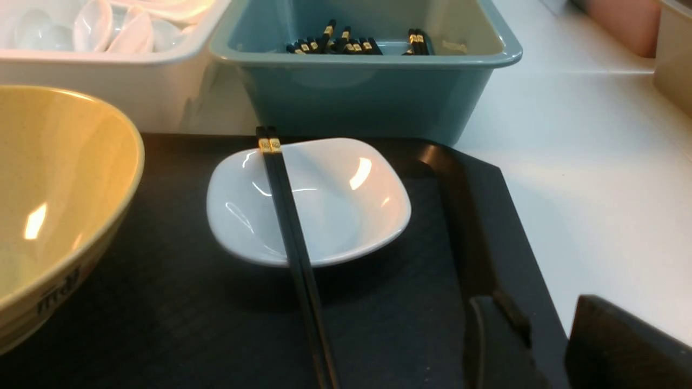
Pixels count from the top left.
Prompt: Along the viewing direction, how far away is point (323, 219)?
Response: 33.8 centimetres, roughly.

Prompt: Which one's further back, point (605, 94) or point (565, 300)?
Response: Looks like point (605, 94).

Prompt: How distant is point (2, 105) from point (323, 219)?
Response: Best guess: 21.8 centimetres.

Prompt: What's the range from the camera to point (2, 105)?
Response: Close to 31.4 centimetres.

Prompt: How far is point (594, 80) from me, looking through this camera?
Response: The camera is 51.9 centimetres from point (594, 80).

